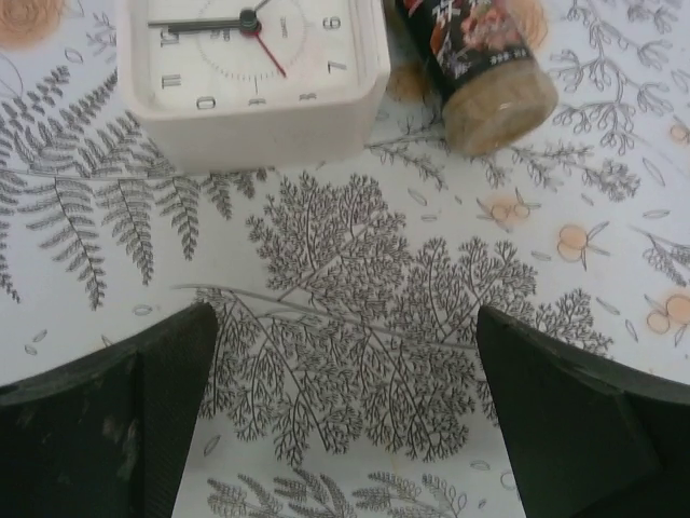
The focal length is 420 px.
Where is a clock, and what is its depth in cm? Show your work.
Position in the image: (253, 76)
Edges: (121, 85), (385, 85)
Size in pixels = 385 - 121 = 264 px
True size: about 8.6 cm
Distance = focal length * true size / size in pixels = 420 * 8.6 / 264 = 13.7 cm
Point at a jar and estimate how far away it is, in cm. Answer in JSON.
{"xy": [485, 65], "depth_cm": 14.0}
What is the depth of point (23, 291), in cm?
15.5
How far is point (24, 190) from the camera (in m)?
0.165
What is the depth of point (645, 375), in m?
0.083
